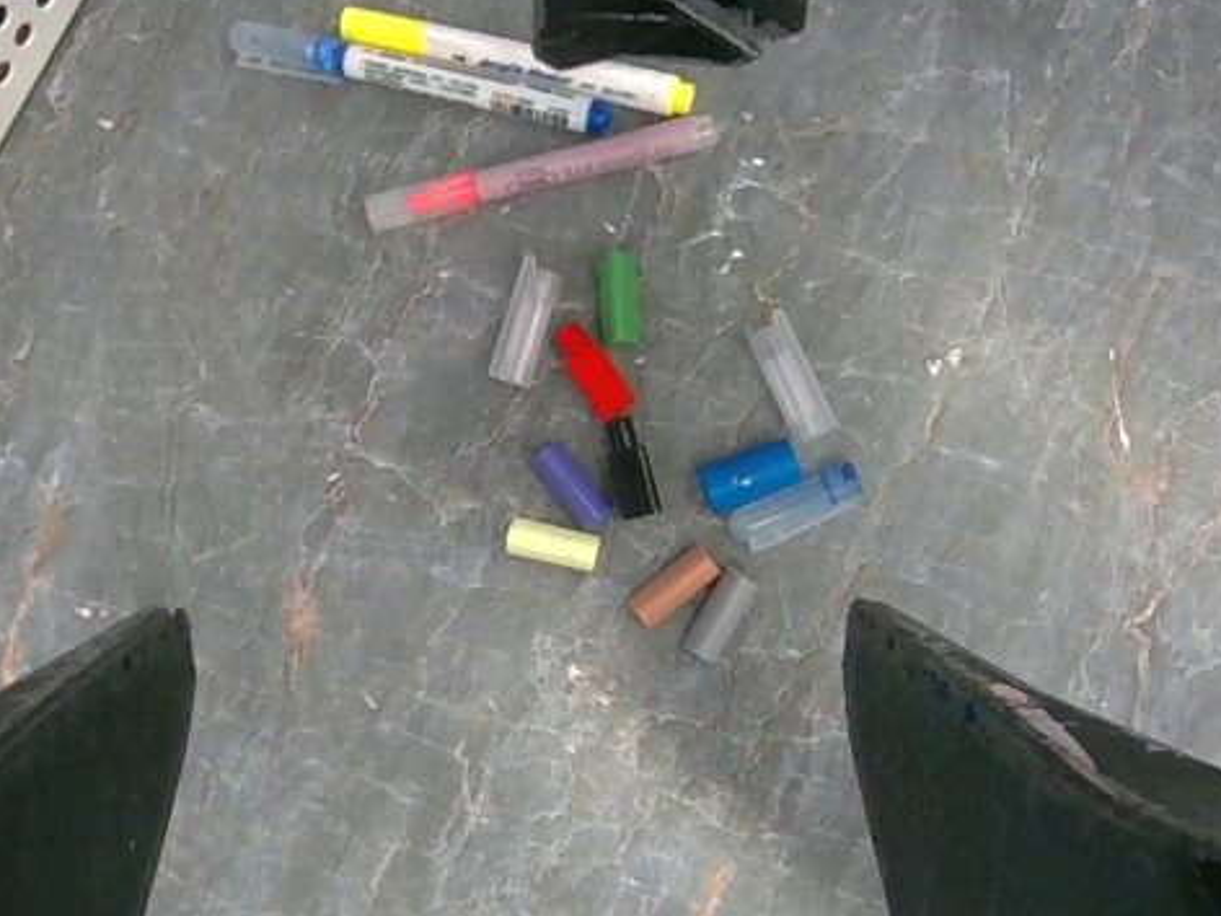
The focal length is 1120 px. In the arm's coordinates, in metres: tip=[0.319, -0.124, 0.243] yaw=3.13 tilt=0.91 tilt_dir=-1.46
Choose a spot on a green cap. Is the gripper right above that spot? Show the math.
Green cap: pixel (619, 265)
Spot straight below the gripper: (626, 552)
Offset right in the image ≈ -0.001 m
Offset up in the image ≈ 0.094 m
Image right, in the arm's axes = (cos(yaw), sin(yaw)) = (cos(3.13), sin(3.13)) = (-1.000, 0.012)
Image up, in the arm's axes = (-sin(yaw), cos(yaw)) = (-0.012, -1.000)
Move = offset right × image right + offset up × image up = -0.001 × (-1.000, 0.012) + 0.094 × (-0.012, -1.000) = (0.000, -0.094) m
Goal = tip + move = (0.319, -0.124) + (0.000, -0.094) = (0.319, -0.218) m
Distance to move = √(0.000² + (-0.094)²) = 0.094 m
Lined up (within 0.02 m)? 0.094 ≥ 0.02, so no
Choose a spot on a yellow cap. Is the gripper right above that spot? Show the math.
Yellow cap: pixel (391, 32)
Spot straight below the gripper: (626, 552)
Offset right in the image ≈ -0.077 m
Offset up in the image ≈ 0.176 m
Image right, in the arm's axes = (cos(yaw), sin(yaw)) = (cos(3.13), sin(3.13)) = (-1.000, 0.012)
Image up, in the arm's axes = (-sin(yaw), cos(yaw)) = (-0.012, -1.000)
Move = offset right × image right + offset up × image up = -0.077 × (-1.000, 0.012) + 0.176 × (-0.012, -1.000) = (0.075, -0.177) m
Goal = tip + move = (0.319, -0.124) + (0.075, -0.177) = (0.394, -0.301) m
Distance to move = √(0.075² + (-0.177)²) = 0.192 m
Lined up (within 0.02 m)? 0.192 ≥ 0.02, so no
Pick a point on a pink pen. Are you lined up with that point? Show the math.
Pink pen: pixel (666, 141)
Spot straight below the gripper: (626, 552)
Offset right in the image ≈ 0.014 m
Offset up in the image ≈ 0.135 m
Image right, in the arm's axes = (cos(yaw), sin(yaw)) = (cos(3.13), sin(3.13)) = (-1.000, 0.012)
Image up, in the arm's axes = (-sin(yaw), cos(yaw)) = (-0.012, -1.000)
Move = offset right × image right + offset up × image up = 0.014 × (-1.000, 0.012) + 0.135 × (-0.012, -1.000) = (-0.016, -0.135) m
Goal = tip + move = (0.319, -0.124) + (-0.016, -0.135) = (0.303, -0.259) m
Distance to move = √((-0.016)² + (-0.135)²) = 0.136 m
Lined up (within 0.02 m)? 0.136 ≥ 0.02, so no
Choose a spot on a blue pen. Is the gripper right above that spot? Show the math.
Blue pen: pixel (322, 58)
Spot straight below the gripper: (626, 552)
Offset right in the image ≈ -0.103 m
Offset up in the image ≈ 0.170 m
Image right, in the arm's axes = (cos(yaw), sin(yaw)) = (cos(3.13), sin(3.13)) = (-1.000, 0.012)
Image up, in the arm's axes = (-sin(yaw), cos(yaw)) = (-0.012, -1.000)
Move = offset right × image right + offset up × image up = -0.103 × (-1.000, 0.012) + 0.170 × (-0.012, -1.000) = (0.101, -0.171) m
Goal = tip + move = (0.319, -0.124) + (0.101, -0.171) = (0.420, -0.295) m
Distance to move = √(0.101² + (-0.171)²) = 0.199 m
Lined up (within 0.02 m)? 0.199 ≥ 0.02, so no
